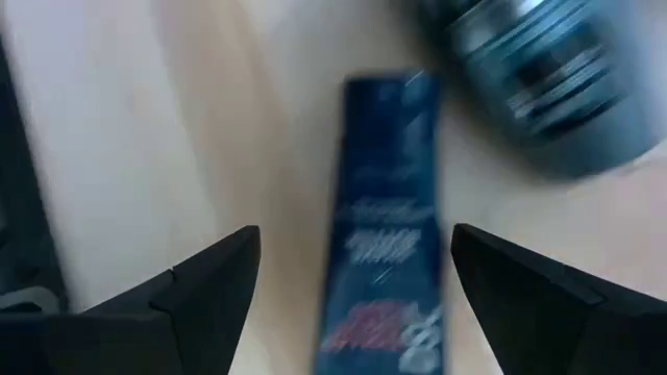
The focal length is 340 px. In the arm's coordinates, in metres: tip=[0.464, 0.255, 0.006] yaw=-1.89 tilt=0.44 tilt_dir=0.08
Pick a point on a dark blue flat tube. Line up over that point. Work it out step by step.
Dark blue flat tube: pixel (386, 281)
Where the gripper would land: (364, 243)
Offset right in the image ≈ 0.007 m
Offset up in the image ≈ -0.010 m
Image right, in the arm's axes = (cos(yaw), sin(yaw)) = (cos(-1.89), sin(-1.89)) = (-0.314, -0.949)
Image up, in the arm's axes = (-sin(yaw), cos(yaw)) = (0.949, -0.314)
Move = offset right * image right + offset up * image up = 0.007 * (-0.314, -0.949) + (-0.010) * (0.949, -0.314) = (-0.012, -0.004) m
Goal = tip + move = (0.464, 0.255) + (-0.012, -0.004) = (0.452, 0.251) m
Length of the move = sqrt((-0.012)^2 + (-0.004)^2) = 0.013 m
Lined up already (within 0.02 m)? 0.013 < 0.02, so yes
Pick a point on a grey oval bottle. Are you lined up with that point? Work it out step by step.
Grey oval bottle: pixel (543, 83)
Where the gripper would land: (364, 243)
Offset right in the image ≈ 0.046 m
Offset up in the image ≈ 0.043 m
Image right, in the arm's axes = (cos(yaw), sin(yaw)) = (cos(-1.89), sin(-1.89)) = (-0.314, -0.949)
Image up, in the arm's axes = (-sin(yaw), cos(yaw)) = (0.949, -0.314)
Move = offset right * image right + offset up * image up = 0.046 * (-0.314, -0.949) + 0.043 * (0.949, -0.314) = (0.026, -0.057) m
Goal = tip + move = (0.464, 0.255) + (0.026, -0.057) = (0.490, 0.198) m
Length of the move = sqrt(0.026^2 + (-0.057)^2) = 0.063 m
Lined up (within 0.02 m)? 0.063 >= 0.02, so no
